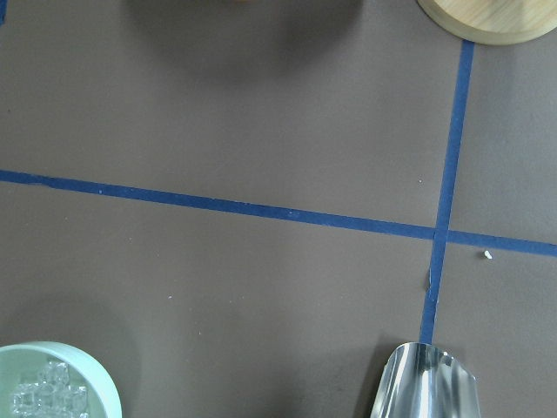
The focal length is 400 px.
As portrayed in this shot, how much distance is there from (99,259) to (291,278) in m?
0.167

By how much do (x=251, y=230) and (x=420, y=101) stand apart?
6.90 inches

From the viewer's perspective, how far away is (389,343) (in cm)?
33.1

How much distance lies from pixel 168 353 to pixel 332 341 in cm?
14.0

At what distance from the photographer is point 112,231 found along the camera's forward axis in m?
0.347

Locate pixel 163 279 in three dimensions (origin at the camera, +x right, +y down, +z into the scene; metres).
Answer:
(-0.099, 0.061, 0.344)

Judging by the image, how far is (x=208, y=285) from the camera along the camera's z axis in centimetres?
34.2

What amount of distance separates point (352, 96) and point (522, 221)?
6.71 inches

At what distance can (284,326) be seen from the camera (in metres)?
0.337

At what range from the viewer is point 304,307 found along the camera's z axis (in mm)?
336

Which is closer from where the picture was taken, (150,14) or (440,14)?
(440,14)

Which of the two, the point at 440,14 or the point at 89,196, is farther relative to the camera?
the point at 89,196

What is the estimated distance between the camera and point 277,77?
337 millimetres

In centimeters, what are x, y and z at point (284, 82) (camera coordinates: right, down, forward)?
(0.4, -10.5, 33.6)

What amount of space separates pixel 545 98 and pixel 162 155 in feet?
1.041

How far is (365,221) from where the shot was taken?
13.08 inches

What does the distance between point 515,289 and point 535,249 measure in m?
0.036

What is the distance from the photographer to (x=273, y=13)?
337mm

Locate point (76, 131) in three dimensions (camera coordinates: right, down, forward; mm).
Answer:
(-176, -66, 349)

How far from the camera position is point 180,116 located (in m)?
0.342
